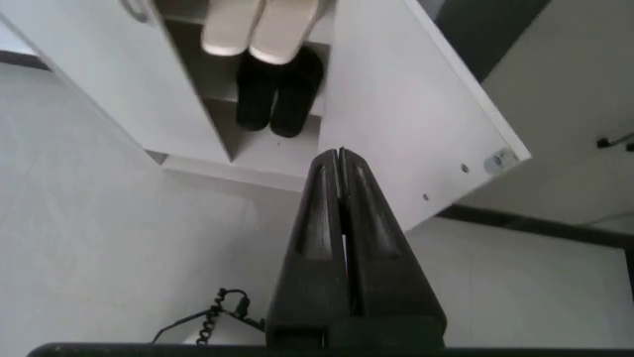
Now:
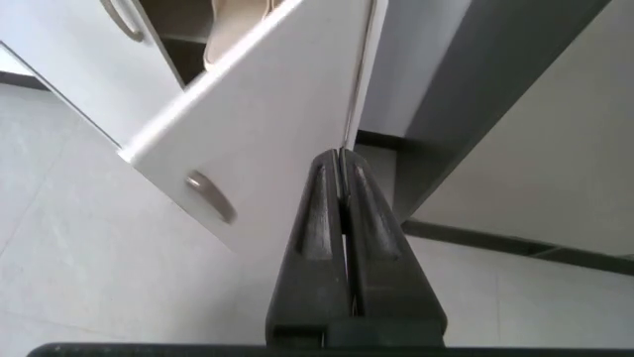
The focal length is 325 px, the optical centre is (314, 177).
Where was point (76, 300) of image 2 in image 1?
[76, 272]
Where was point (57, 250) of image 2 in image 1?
[54, 225]
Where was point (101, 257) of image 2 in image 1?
[98, 231]
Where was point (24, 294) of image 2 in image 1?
[23, 266]
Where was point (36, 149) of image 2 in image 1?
[26, 127]
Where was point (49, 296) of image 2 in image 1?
[48, 268]
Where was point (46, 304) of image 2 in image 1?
[46, 276]
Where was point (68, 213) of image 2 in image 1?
[63, 190]
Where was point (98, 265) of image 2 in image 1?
[96, 239]
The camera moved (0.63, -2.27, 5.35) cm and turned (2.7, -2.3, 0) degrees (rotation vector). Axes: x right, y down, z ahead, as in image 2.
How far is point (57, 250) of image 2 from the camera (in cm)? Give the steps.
Match in image 1: (54, 225)
Lens distortion: small
Corrected for the turn = (54, 225) rotated by (-2.7, 2.3, 0) degrees = (73, 239)
Parallax in x = 73 − 57 = 16 px
Pixels from centre = 73 − 314 = -241 px
Depth = (focal length × move right − pixels from centre × move ahead) ÷ parallax = (325 × 0.63 − (-241) × 5.35) ÷ 16 = (204.75 − (-1289.35)) ÷ 16 = 1494.1 ÷ 16 = 93.4 cm
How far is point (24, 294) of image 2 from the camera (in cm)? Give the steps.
Match in image 1: (23, 266)
Lens distortion: small
Corrected for the turn = (23, 266) rotated by (-2.7, 2.3, 0) degrees = (42, 279)
Parallax in x = 42 − 24 = 18 px
Pixels from centre = 42 − 314 = -272 px
Depth = (focal length × move right − pixels from centre × move ahead) ÷ parallax = (325 × 0.63 − (-272) × 5.35) ÷ 18 = (204.75 − (-1455.2)) ÷ 18 = 1659.95 ÷ 18 = 92.2 cm
